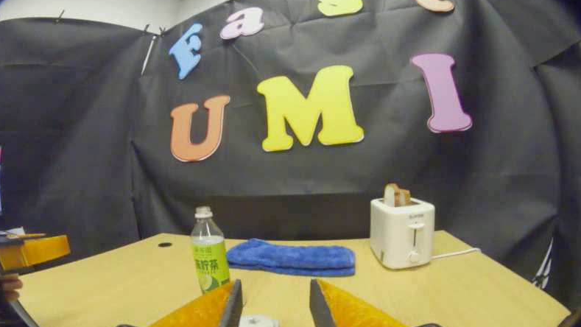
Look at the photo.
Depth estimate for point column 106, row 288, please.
About 0.361 m.
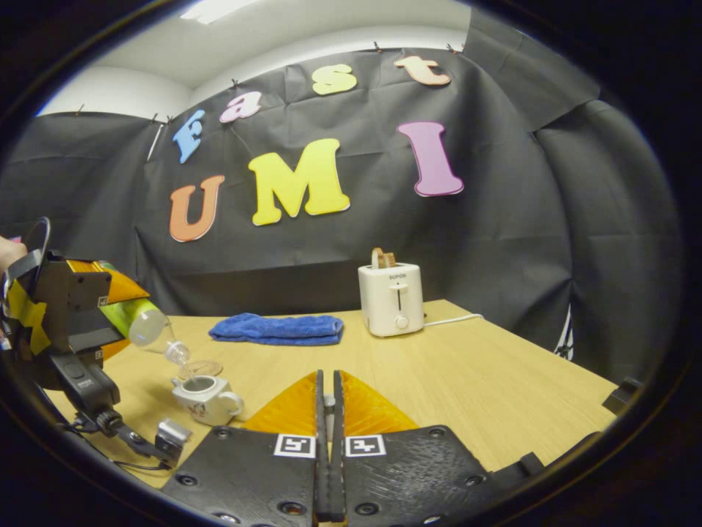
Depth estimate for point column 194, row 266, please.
About 0.835 m.
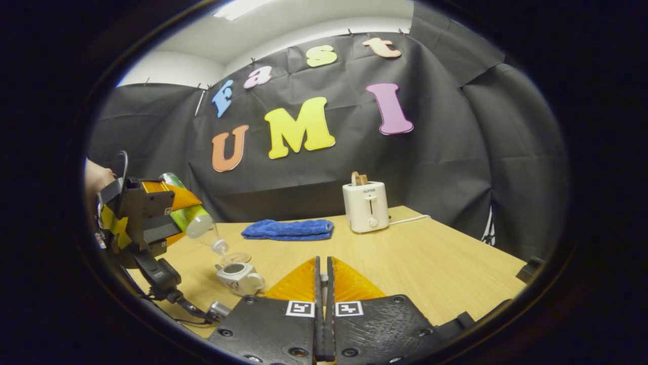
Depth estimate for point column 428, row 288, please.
About 0.166 m.
